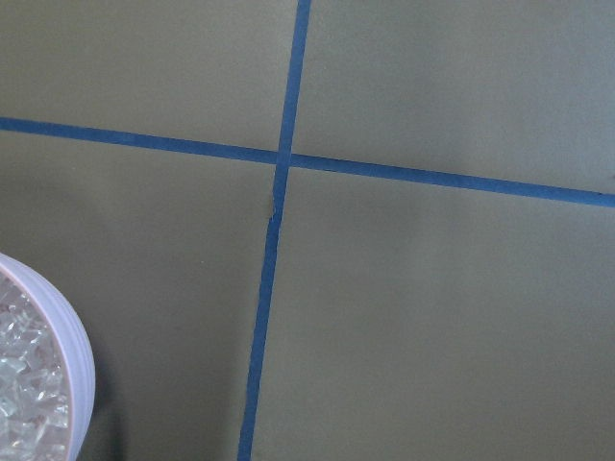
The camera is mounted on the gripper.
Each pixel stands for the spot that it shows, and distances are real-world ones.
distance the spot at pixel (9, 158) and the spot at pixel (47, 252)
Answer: around 3.1 inches
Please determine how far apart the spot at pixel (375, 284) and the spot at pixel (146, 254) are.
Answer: around 7.0 inches
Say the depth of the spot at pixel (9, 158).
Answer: around 13.5 inches
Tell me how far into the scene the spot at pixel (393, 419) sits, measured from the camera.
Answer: around 13.4 inches
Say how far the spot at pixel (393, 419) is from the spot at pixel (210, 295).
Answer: around 6.7 inches
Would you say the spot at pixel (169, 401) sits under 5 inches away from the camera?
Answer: no
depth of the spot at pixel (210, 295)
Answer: around 13.4 inches
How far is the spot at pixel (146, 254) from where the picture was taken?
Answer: around 13.4 inches
